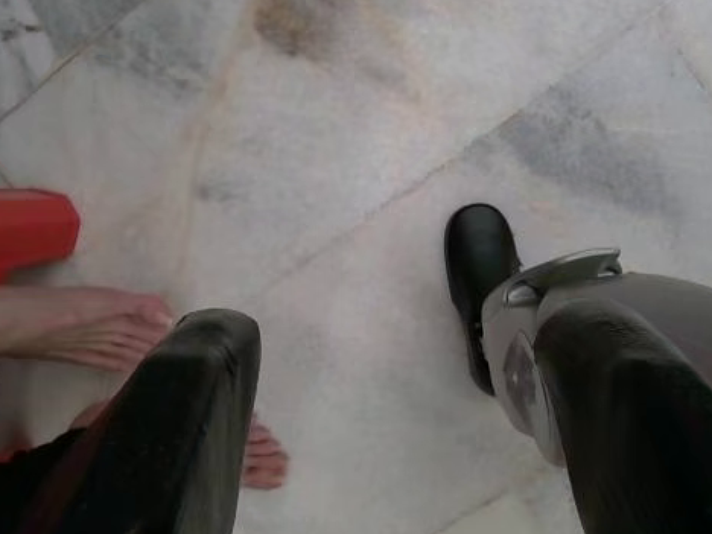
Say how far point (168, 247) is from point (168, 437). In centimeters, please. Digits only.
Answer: 62.1
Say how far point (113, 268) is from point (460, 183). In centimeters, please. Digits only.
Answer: 37.9
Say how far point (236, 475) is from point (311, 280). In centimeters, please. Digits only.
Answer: 55.4
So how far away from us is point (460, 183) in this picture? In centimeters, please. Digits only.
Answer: 61.7
